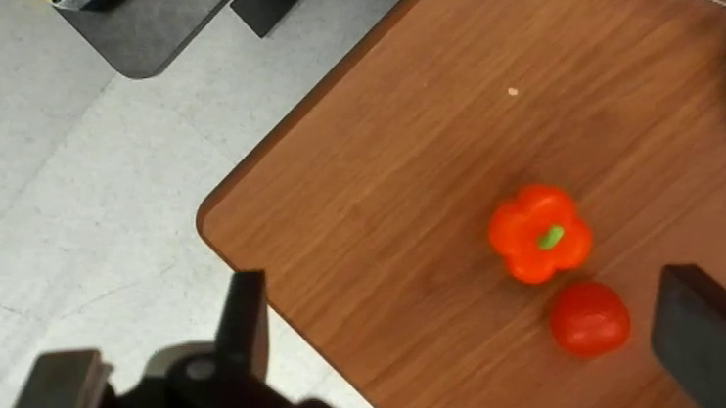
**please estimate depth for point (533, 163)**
409 mm

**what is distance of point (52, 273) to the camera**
1191 mm

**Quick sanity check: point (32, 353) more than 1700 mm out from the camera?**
no

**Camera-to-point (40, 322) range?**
1210 mm

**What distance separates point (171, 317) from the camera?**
1202 mm

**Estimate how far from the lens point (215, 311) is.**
1199 mm

